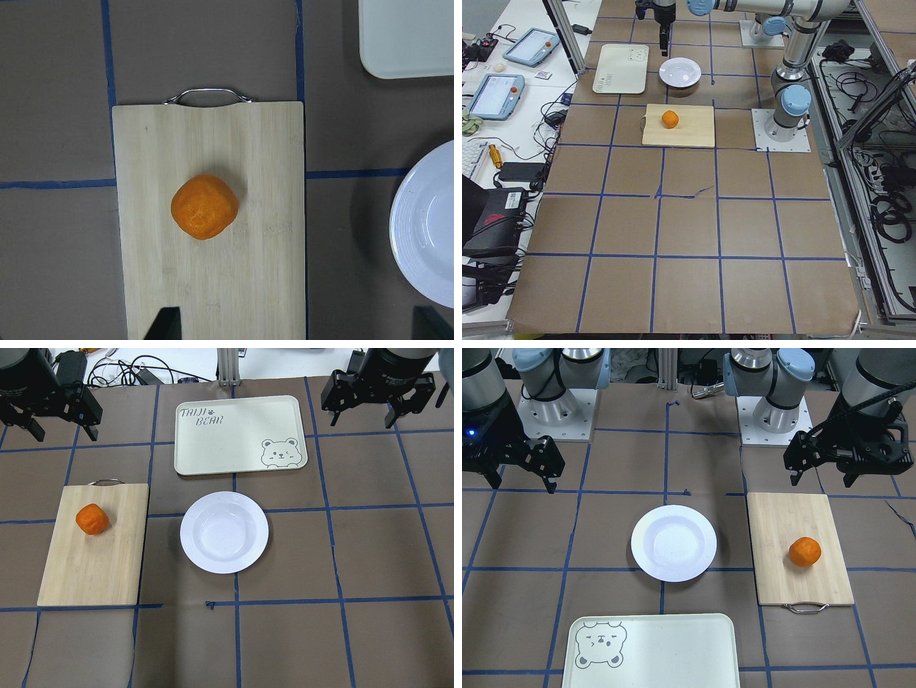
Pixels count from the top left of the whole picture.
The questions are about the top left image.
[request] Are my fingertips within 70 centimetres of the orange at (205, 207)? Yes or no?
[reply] Yes.
